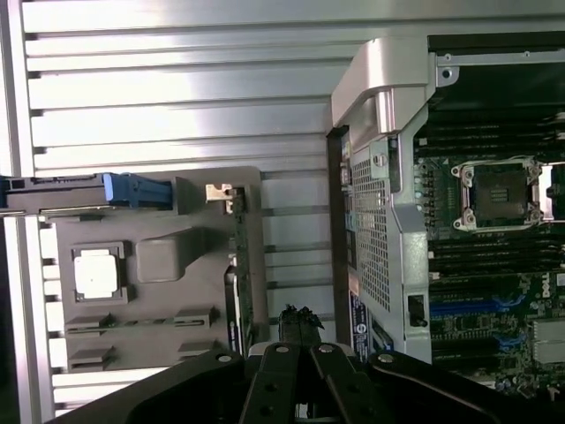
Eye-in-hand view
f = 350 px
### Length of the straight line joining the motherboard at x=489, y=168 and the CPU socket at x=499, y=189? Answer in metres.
I get 0.025 metres.

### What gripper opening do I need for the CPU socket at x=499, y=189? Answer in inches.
Somewhere near 3.2 inches.

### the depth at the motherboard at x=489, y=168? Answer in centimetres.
Looks like 36.3 centimetres.

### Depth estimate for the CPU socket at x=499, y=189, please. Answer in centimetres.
About 36.3 centimetres.

